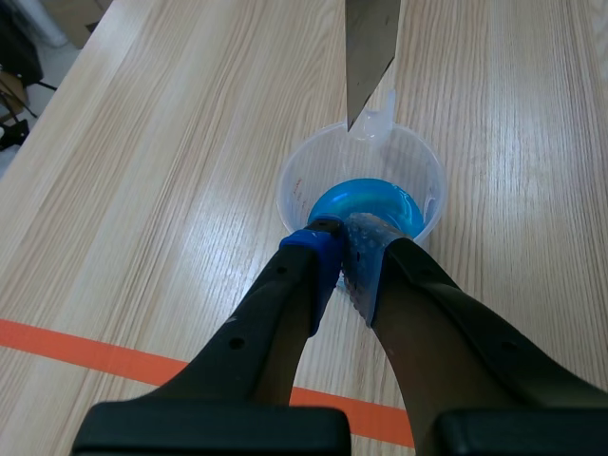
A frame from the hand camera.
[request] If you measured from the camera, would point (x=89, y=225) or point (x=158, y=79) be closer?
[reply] Point (x=89, y=225)
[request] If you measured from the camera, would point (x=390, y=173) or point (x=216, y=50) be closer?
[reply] Point (x=390, y=173)
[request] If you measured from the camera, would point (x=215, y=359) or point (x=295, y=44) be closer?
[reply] Point (x=215, y=359)
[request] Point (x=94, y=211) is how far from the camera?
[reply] 0.344 meters
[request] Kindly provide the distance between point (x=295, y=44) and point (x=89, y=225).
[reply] 0.275 meters
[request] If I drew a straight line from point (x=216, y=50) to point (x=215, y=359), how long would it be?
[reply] 0.426 meters
